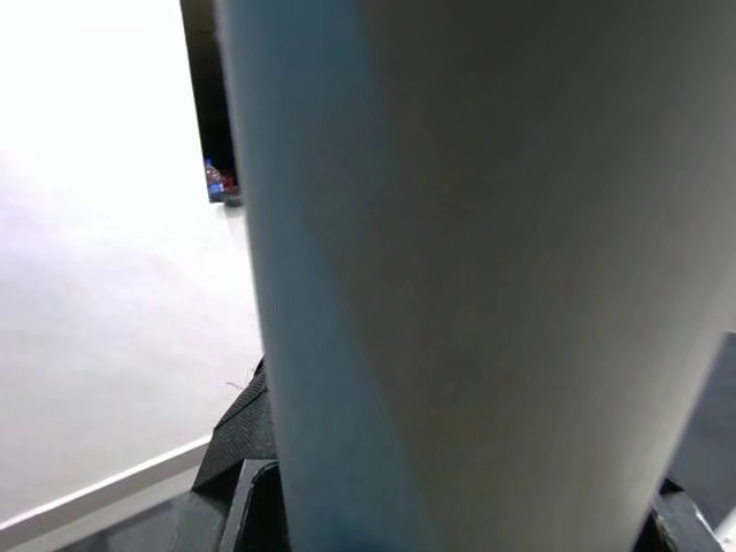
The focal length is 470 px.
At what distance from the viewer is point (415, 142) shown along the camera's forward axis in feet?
0.131

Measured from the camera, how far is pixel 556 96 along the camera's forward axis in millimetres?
39

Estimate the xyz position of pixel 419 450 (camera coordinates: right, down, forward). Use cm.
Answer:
(0.5, 2.1, 5.3)

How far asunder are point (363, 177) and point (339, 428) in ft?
0.098

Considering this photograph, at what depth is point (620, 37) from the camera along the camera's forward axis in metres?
0.038

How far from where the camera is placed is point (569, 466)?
0.180ft

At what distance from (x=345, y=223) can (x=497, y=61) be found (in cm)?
1.9

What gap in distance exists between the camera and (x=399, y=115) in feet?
0.129

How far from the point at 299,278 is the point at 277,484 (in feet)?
0.115

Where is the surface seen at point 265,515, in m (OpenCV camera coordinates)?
(-0.015, 0.035, 0.064)

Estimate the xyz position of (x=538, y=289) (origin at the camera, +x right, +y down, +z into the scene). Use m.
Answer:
(0.016, 0.002, 0.044)

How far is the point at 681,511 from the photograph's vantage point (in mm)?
64

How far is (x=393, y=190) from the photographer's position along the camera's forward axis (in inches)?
1.64

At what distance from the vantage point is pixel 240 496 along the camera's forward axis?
6.2 cm

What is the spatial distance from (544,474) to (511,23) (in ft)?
0.158

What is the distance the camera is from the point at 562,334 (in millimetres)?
46

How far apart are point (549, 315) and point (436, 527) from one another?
3.2 cm
